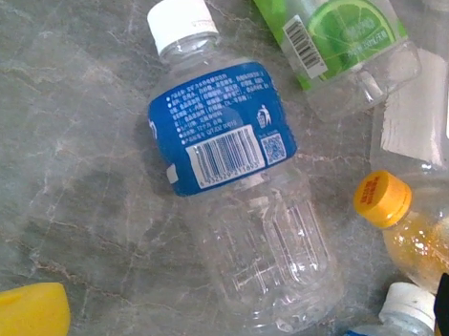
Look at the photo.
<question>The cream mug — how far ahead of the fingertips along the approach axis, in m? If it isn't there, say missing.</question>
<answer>missing</answer>
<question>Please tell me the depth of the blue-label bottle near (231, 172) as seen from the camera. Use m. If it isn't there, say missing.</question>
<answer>0.156 m.</answer>
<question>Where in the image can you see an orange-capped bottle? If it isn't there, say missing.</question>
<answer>(441, 229)</answer>
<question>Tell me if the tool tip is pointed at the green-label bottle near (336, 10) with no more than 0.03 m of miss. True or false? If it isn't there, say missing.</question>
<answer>False.</answer>
